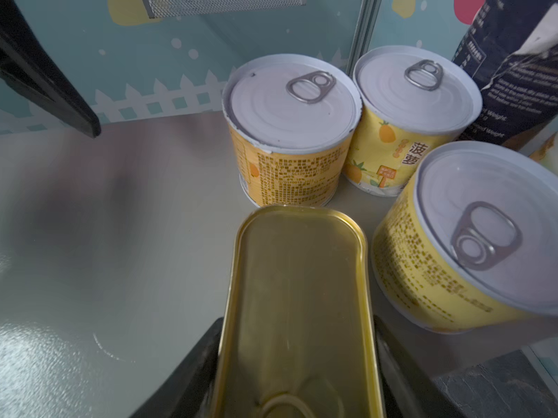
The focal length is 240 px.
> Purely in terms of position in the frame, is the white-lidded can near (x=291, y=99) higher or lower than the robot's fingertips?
The white-lidded can near (x=291, y=99) is higher in the frame.
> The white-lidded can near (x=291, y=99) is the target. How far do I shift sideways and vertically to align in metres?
Go 0.002 meters left and 0.076 meters up.
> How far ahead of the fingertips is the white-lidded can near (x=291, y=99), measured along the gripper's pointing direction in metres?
0.077 meters in the pointing direction.
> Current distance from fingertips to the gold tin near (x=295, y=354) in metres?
0.018 meters from the fingertips.
